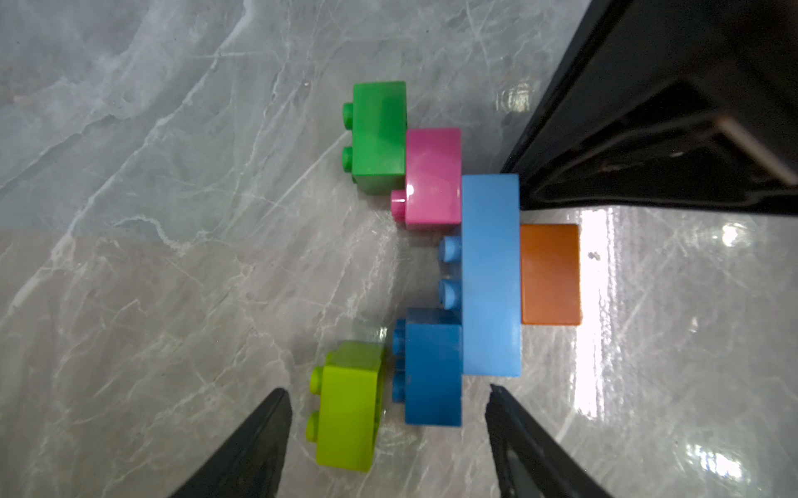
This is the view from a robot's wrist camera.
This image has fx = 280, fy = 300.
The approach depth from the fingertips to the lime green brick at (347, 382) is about 0.006 m.
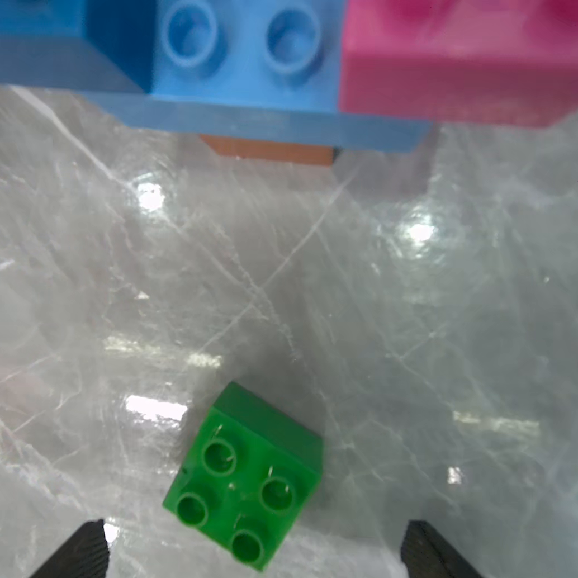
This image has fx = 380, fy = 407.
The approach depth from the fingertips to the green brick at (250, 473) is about 0.007 m.
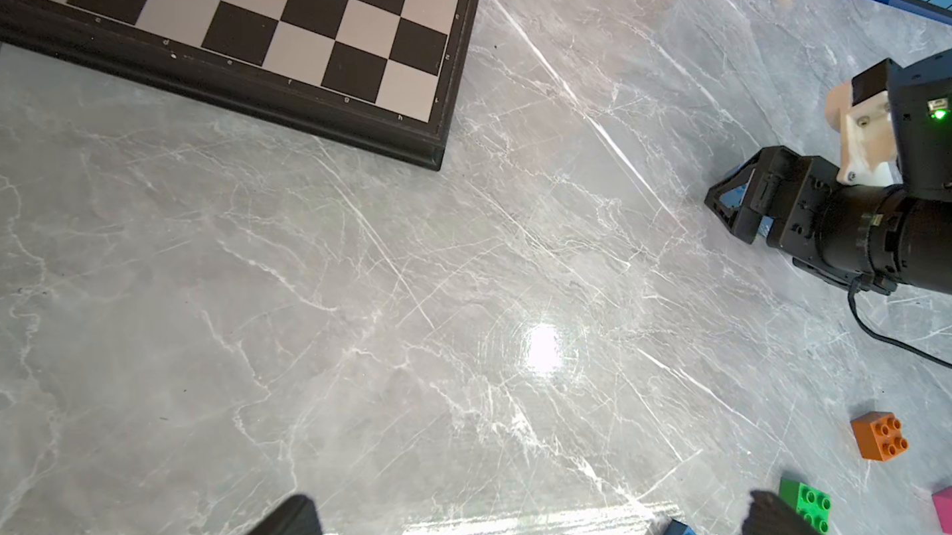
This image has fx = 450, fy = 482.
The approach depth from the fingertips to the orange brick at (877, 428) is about 0.227 m.
